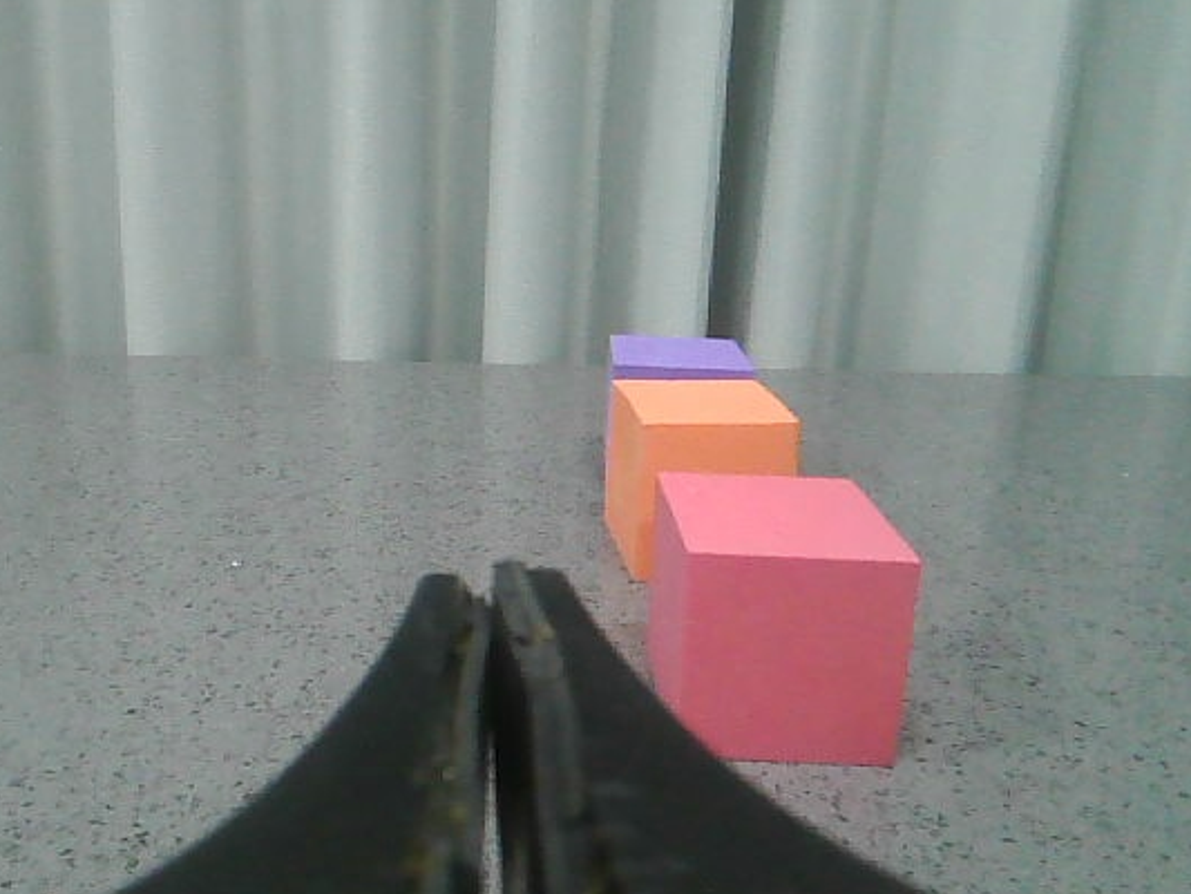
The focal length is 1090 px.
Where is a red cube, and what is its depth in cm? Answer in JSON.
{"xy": [785, 579], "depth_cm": 28.4}
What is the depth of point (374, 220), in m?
0.694
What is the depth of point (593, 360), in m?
0.743
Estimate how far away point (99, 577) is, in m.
0.397
